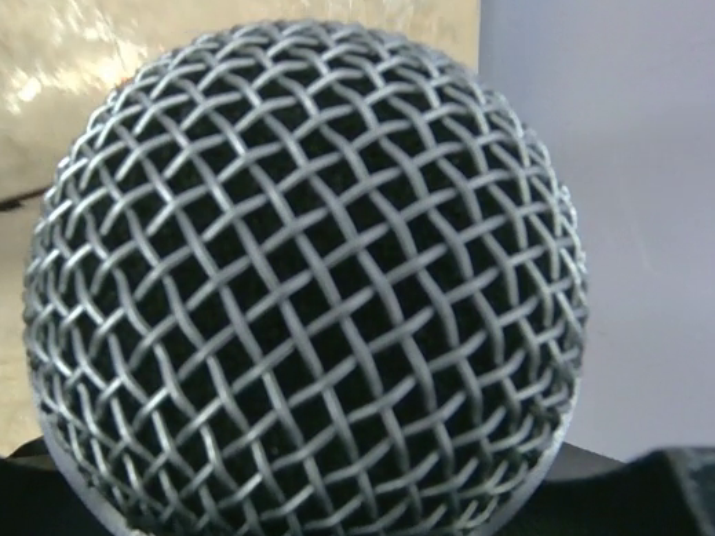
What is the depth value of the surface at (314, 150)? Answer: 0.062 m
How far back from the lens is the surface at (94, 396)? Answer: 0.060 m
Quick one: the surface at (696, 285) or the surface at (431, 426), which is farther out from the camera? Answer: the surface at (696, 285)
